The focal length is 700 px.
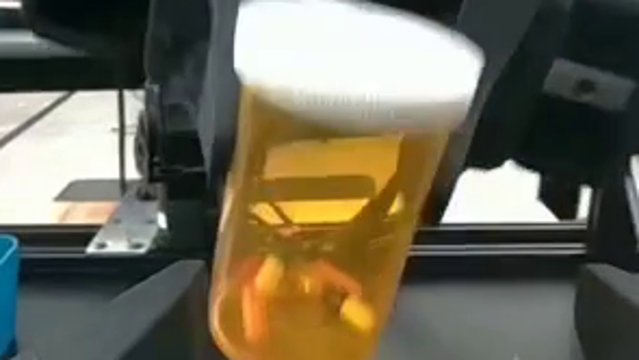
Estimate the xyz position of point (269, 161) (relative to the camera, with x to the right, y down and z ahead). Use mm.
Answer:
(-8, -3, 120)

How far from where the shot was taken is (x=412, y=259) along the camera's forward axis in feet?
1.944

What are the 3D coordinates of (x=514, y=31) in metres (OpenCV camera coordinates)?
(0.048, -0.037, 0.172)

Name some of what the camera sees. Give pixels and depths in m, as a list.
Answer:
- bottle (317, 207): 0.122 m

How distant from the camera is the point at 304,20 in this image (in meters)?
0.126

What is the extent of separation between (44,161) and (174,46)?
3.253 meters

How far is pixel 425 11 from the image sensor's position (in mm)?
197

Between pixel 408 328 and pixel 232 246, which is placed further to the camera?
pixel 408 328

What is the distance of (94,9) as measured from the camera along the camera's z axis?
0.655ft

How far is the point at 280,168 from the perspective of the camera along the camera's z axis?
0.120 meters

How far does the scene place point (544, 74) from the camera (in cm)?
18.5

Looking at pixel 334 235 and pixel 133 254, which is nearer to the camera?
pixel 334 235

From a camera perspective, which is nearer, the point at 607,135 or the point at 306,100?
the point at 306,100

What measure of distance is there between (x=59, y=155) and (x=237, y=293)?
336.2 cm

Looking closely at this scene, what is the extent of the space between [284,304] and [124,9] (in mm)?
110

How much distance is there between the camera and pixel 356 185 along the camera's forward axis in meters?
0.120

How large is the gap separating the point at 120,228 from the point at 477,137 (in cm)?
47.7

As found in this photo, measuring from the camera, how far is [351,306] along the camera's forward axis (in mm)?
136
